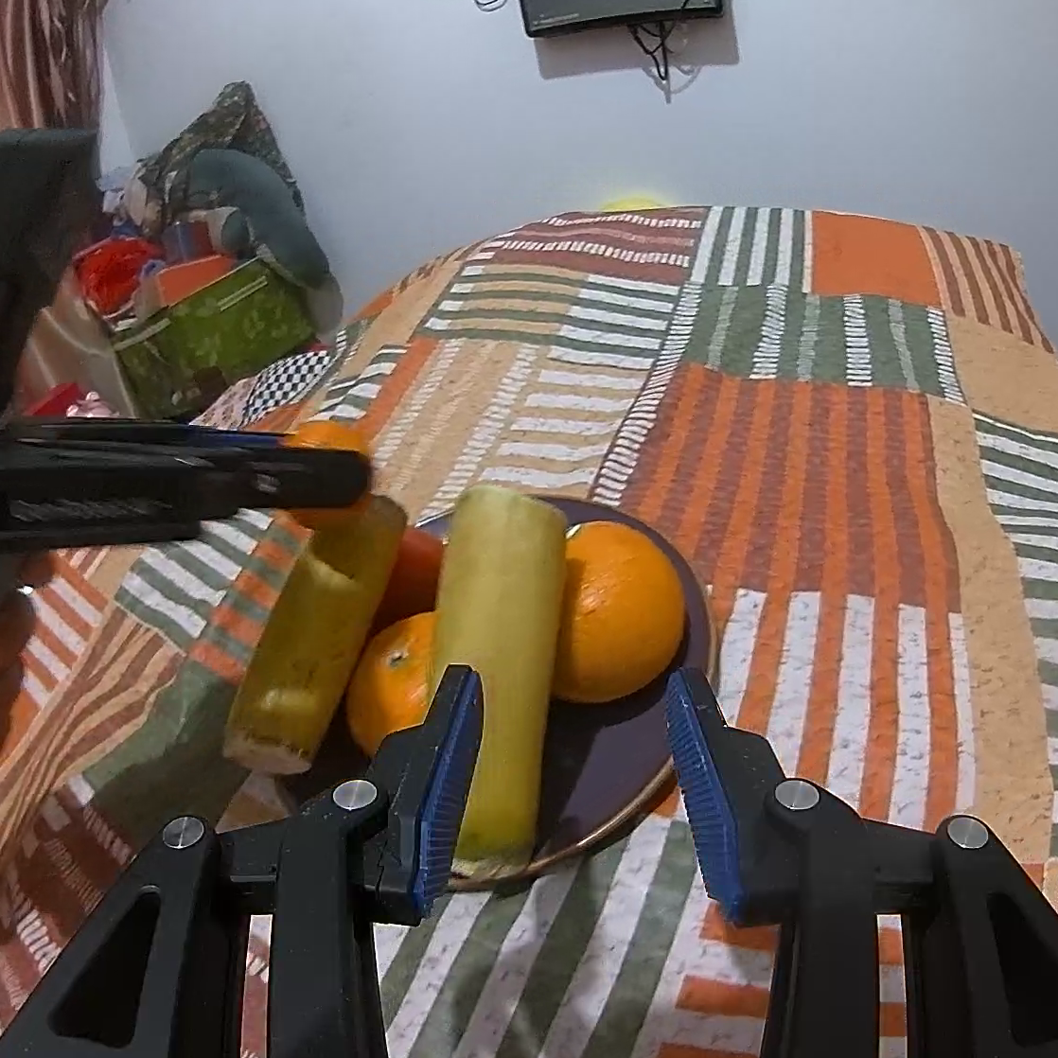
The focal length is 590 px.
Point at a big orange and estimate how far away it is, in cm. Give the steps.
Pixel: (625, 609)
Endpoints: (614, 698), (630, 527)
Size in pixels = sqrt((630 - 614)**2 + (698 - 527)**2) = 172 px
True size ~ 5.9 cm
Distance from the camera = focal length * true size / size in pixels = 590 * 5.9 / 172 = 20.2 cm
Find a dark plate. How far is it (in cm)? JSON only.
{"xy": [605, 772], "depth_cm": 18.5}
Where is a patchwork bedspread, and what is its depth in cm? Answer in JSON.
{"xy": [847, 413], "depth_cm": 32.5}
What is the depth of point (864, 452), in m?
0.301
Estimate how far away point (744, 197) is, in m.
1.019
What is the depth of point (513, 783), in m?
0.155
